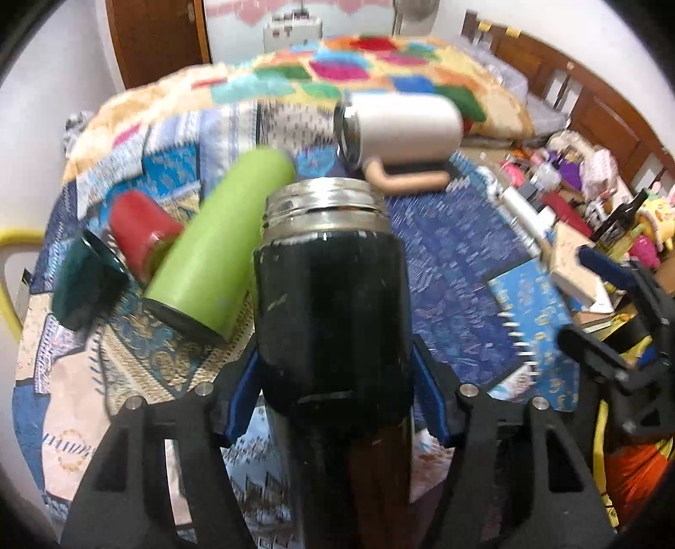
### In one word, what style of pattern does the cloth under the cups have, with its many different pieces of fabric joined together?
Patchwork

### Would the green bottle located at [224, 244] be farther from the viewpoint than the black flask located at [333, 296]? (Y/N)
Y.

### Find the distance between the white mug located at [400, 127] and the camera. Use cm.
Somewhere near 22.5 cm.

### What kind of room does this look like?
It looks like a cluttered bedroom, with a wooden headboard and colourful bedding in view.

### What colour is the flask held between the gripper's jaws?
The flask is black with a silver metal rim.

